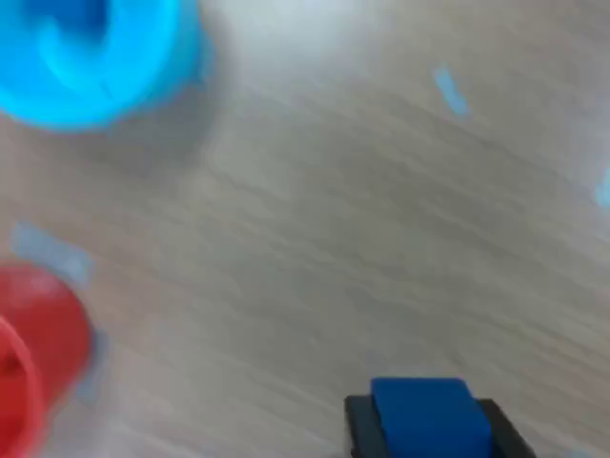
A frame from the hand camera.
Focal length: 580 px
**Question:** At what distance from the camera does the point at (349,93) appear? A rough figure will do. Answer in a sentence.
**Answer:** From where the picture was taken, the point at (349,93) is about 30 cm away.

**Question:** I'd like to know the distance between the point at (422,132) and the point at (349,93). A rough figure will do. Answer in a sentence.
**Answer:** Taking depth into account, the point at (422,132) and the point at (349,93) are 4 cm apart.

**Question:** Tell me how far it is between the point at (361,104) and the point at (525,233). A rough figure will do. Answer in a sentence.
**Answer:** The vector from the point at (361,104) to the point at (525,233) has a length of 11 cm.

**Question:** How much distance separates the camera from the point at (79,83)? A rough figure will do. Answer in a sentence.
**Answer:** The estimated depth of the point at (79,83) from the camera is 30 cm.

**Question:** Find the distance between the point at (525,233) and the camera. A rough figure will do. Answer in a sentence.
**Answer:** In this image, the depth of the point at (525,233) is roughly 30 cm.

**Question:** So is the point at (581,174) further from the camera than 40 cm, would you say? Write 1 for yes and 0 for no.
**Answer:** 0

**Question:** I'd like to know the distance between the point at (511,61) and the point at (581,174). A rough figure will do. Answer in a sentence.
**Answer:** The actual distance between the point at (511,61) and the point at (581,174) is close to 7 cm.

